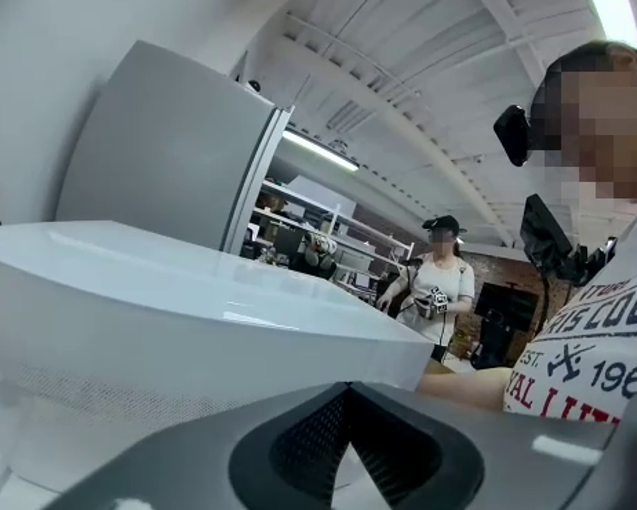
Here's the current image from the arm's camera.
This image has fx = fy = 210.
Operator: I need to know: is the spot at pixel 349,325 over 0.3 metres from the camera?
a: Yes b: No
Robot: b
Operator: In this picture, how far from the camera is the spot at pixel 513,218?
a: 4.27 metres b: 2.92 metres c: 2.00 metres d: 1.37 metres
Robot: b
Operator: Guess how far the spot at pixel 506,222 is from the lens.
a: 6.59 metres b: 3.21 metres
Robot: b
